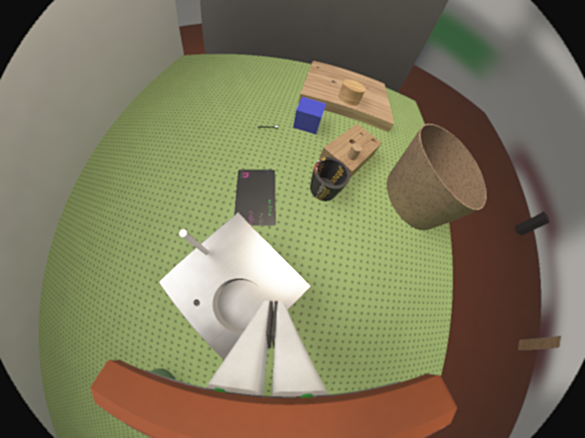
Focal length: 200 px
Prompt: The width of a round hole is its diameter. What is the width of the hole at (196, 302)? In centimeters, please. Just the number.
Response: 0.6

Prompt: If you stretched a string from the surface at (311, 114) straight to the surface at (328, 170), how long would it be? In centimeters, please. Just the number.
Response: 9.9

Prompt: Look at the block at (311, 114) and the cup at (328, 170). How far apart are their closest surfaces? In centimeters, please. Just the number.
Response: 8.4

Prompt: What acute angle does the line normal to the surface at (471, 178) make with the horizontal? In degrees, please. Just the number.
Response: 4

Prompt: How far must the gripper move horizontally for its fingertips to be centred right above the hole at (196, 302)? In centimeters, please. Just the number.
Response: 6.3

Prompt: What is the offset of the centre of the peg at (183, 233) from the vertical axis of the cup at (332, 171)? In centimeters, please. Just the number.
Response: 17.0

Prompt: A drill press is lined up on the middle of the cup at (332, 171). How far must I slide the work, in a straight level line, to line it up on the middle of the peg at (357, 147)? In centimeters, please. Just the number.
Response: 5.1

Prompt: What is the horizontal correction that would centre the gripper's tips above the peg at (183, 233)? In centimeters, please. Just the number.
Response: 7.1

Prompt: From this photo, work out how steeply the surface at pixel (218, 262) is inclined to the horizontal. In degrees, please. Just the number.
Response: 0

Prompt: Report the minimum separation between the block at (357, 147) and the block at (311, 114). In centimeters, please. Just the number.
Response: 4.1

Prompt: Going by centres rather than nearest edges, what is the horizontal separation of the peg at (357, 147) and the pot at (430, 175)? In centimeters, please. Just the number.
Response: 14.1

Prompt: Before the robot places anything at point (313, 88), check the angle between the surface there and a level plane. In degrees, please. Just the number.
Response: 0

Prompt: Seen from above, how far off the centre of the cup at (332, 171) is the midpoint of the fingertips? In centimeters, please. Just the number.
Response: 16.9

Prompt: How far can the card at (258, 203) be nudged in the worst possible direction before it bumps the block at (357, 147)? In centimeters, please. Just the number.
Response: 6.8

